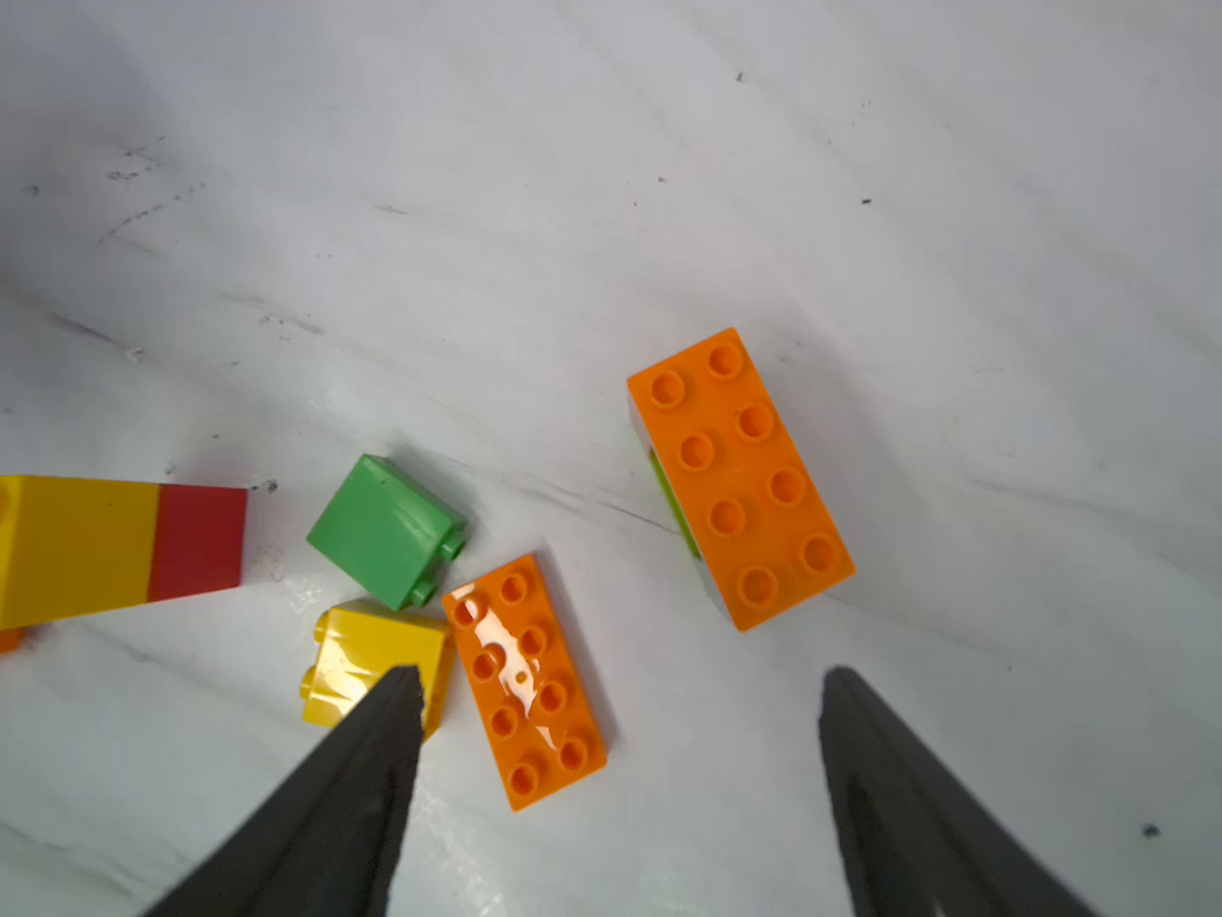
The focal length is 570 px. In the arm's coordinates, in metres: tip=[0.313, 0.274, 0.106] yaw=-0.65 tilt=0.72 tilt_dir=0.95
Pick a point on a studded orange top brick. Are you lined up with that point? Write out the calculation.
Studded orange top brick: pixel (764, 533)
Where the gripper would land if lowered vertically: (630, 630)
Gap right in the image ≈ 0.034 m
Gap up in the image ≈ 0.028 m
Image right, in the arm's axes = (cos(yaw), sin(yaw)) = (cos(-0.65), sin(-0.65)) = (0.796, -0.605)
Image up, in the arm's axes = (-sin(yaw), cos(yaw)) = (0.605, 0.796)
Move = gap right * image right + gap up * image up = 0.034 * (0.796, -0.605) + 0.028 * (0.605, 0.796) = (0.044, 0.002) m
Goal = tip + move = (0.313, 0.274) + (0.044, 0.002) = (0.357, 0.276) m
Length of the move = sqrt(0.044^2 + 0.002^2) = 0.044 m
Lined up (within 0.02 m)? 0.044 >= 0.02, so no
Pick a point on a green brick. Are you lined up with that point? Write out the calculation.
Green brick: pixel (386, 530)
Where the gripper would land if lowered vertically: (630, 630)
Gap right in the image ≈ -0.078 m
Gap up in the image ≈ 0.030 m
Image right, in the arm's axes = (cos(yaw), sin(yaw)) = (cos(-0.65), sin(-0.65)) = (0.796, -0.605)
Image up, in the arm's axes = (-sin(yaw), cos(yaw)) = (0.605, 0.796)
Move = gap right * image right + gap up * image up = -0.078 * (0.796, -0.605) + 0.030 * (0.605, 0.796) = (-0.044, 0.071) m
Goal = tip + move = (0.313, 0.274) + (-0.044, 0.071) = (0.269, 0.345) m
Length of the move = sqrt((-0.044)^2 + 0.071^2) = 0.084 m
Lined up (within 0.02 m)? 0.084 >= 0.02, so no
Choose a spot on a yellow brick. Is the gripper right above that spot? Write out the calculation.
Yellow brick: pixel (7, 551)
Where the gripper would land if lowered vertically: (630, 630)
Gap right in the image ≈ -0.138 m
Gap up in the image ≈ 0.023 m
Image right, in the arm's axes = (cos(yaw), sin(yaw)) = (cos(-0.65), sin(-0.65)) = (0.796, -0.605)
Image up, in the arm's axes = (-sin(yaw), cos(yaw)) = (0.605, 0.796)
Move = gap right * image right + gap up * image up = -0.138 * (0.796, -0.605) + 0.023 * (0.605, 0.796) = (-0.096, 0.102) m
Goal = tip + move = (0.313, 0.274) + (-0.096, 0.102) = (0.217, 0.376) m
Length of the move = sqrt((-0.096)^2 + 0.102^2) = 0.140 m
Lined up (within 0.02 m)? 0.140 >= 0.02, so no
